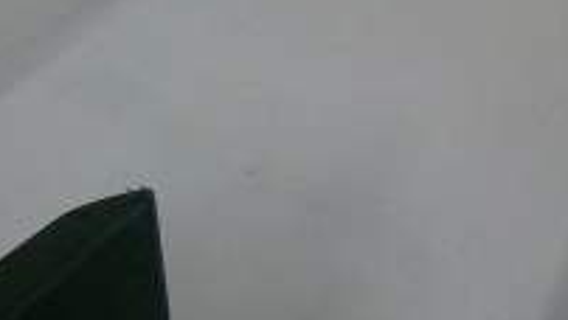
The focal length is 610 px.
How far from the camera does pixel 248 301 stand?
0.133 metres

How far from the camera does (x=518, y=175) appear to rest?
0.497ft

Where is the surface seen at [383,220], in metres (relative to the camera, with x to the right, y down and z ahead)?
(0.024, 0.014, 0.144)

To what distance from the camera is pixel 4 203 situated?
151 millimetres

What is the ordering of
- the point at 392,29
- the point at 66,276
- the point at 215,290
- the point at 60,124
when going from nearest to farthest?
the point at 66,276 < the point at 215,290 < the point at 60,124 < the point at 392,29

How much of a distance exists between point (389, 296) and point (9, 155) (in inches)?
3.78

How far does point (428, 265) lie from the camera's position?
5.36 inches

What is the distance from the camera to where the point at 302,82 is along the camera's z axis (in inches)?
6.84

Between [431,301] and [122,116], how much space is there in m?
0.091

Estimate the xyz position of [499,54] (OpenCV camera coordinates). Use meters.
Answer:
(0.066, -0.033, 0.181)

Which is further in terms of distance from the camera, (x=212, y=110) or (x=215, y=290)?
(x=212, y=110)

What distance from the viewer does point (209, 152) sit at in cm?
15.9

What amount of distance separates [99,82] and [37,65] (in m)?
0.018

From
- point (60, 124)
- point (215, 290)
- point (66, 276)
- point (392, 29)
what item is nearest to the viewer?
point (66, 276)

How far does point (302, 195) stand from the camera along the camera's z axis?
150 millimetres

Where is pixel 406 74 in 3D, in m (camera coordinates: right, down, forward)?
(0.036, -0.025, 0.176)

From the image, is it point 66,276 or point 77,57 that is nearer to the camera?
point 66,276

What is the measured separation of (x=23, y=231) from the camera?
0.479ft

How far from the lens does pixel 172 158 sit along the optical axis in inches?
6.22

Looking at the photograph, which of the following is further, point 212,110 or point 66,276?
point 212,110

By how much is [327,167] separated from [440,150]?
0.030 meters

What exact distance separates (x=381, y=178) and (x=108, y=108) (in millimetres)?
73
